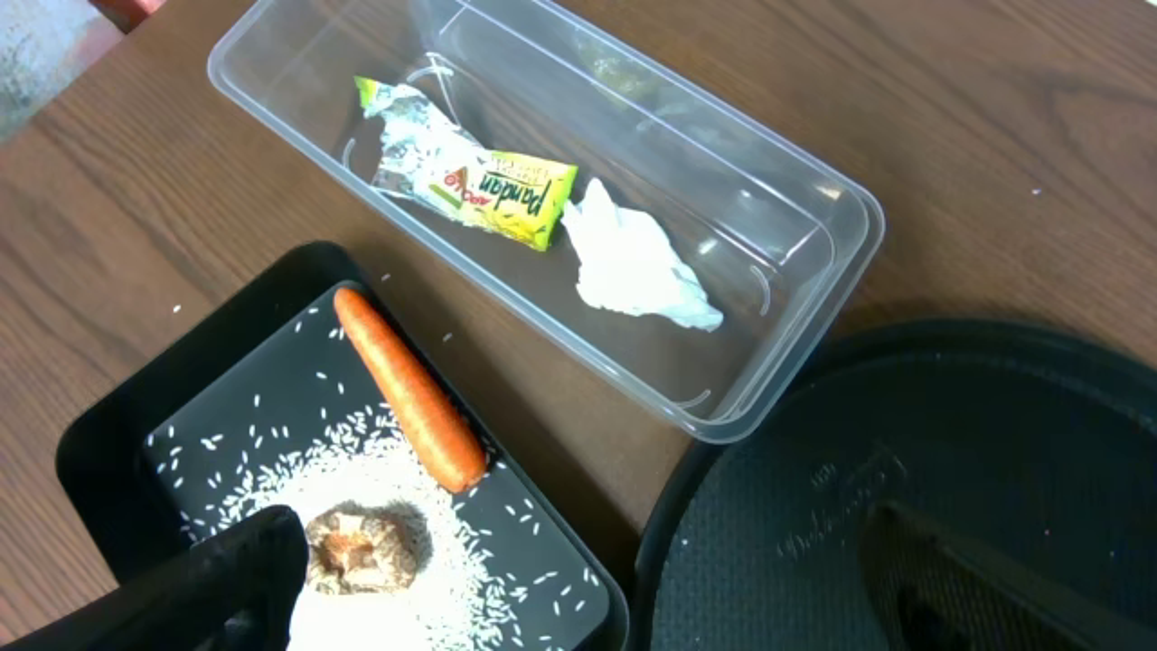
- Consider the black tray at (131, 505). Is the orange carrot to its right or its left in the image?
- right
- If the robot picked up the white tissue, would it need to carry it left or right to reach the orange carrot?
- left
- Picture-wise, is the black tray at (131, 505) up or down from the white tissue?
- down
